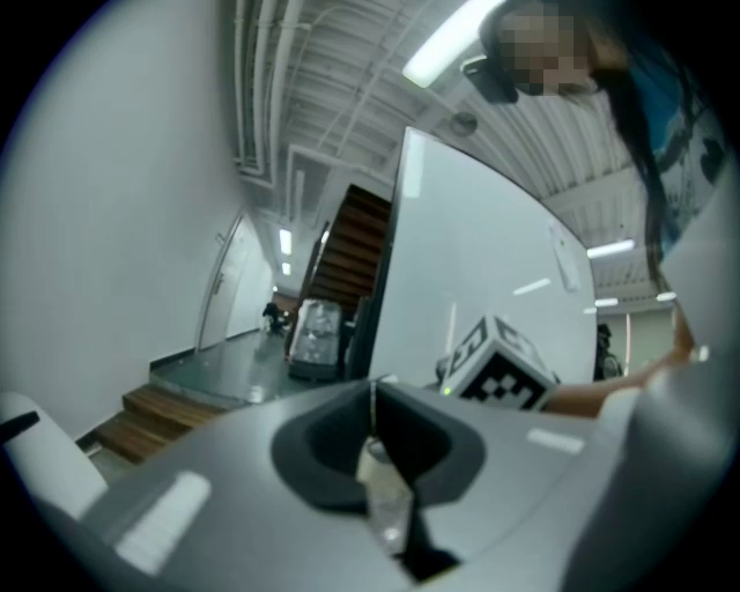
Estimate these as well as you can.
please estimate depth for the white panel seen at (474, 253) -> Maybe 39.3 cm.
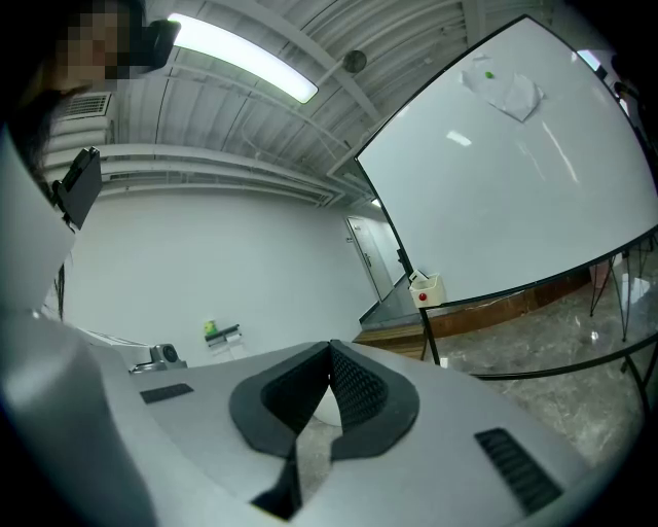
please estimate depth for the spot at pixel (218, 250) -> Maybe 139.7 cm.
